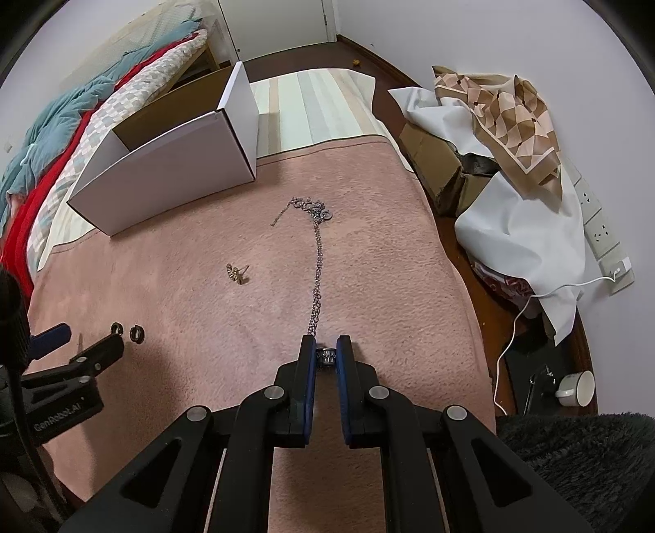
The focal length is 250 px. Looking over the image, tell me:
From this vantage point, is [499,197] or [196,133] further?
[499,197]

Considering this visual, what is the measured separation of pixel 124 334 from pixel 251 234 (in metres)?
0.131

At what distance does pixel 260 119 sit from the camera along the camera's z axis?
0.749 feet

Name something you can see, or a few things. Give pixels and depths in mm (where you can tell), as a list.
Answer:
- small gold earring (236, 273): 156 mm
- cup (575, 387)
- long silver chain (317, 262)

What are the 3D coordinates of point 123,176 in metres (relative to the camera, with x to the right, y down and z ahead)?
(-0.159, -0.081, 0.139)

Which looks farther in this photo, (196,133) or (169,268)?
(169,268)

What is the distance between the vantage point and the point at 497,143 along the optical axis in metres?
0.456

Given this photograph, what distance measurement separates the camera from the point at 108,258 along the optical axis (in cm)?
18.4

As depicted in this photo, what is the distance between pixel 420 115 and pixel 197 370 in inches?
28.72

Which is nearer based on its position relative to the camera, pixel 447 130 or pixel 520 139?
pixel 520 139

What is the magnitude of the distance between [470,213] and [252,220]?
54.6 cm

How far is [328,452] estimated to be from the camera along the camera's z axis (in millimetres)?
110

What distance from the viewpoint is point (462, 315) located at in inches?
5.14

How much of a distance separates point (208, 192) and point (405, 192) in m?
0.157

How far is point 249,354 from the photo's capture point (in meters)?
0.135

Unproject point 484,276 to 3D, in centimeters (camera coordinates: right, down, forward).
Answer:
(38.1, -0.5, 51.7)

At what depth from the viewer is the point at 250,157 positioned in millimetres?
177

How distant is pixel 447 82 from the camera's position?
527 millimetres
